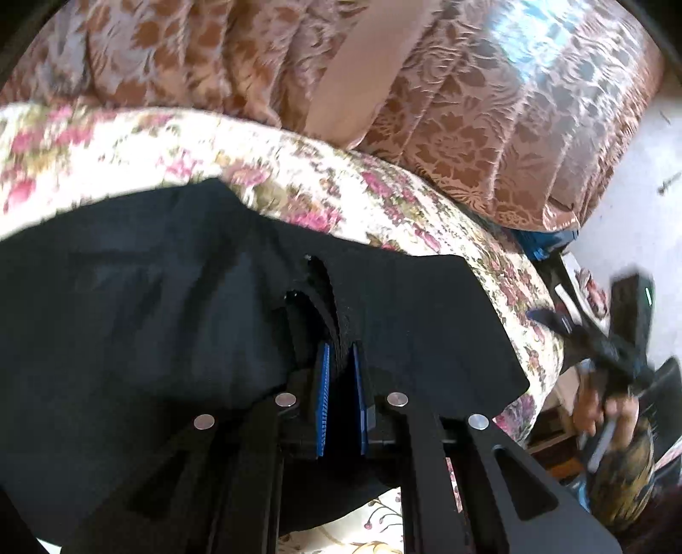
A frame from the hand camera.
The range from the camera to the folded black pants at x=149, y=307 is 126 millimeters.
The camera sees pixel x=556, y=189 at a depth of 584 millimeters.
Measured from the camera, pixel x=287, y=269 is 193 millimeters away.
The folded black pants at x=149, y=307 lie at a distance from pixel x=320, y=162 of about 338 millimeters.
Of pixel x=320, y=162 and pixel x=368, y=404, the camera is closer to pixel x=368, y=404.
Pixel x=439, y=365 appears at a camera distance of 224 millimeters.
In camera coordinates, pixel x=468, y=115 has a depth of 430 millimeters.
The distance between the camera and pixel x=397, y=237 comes out to 372 millimeters.
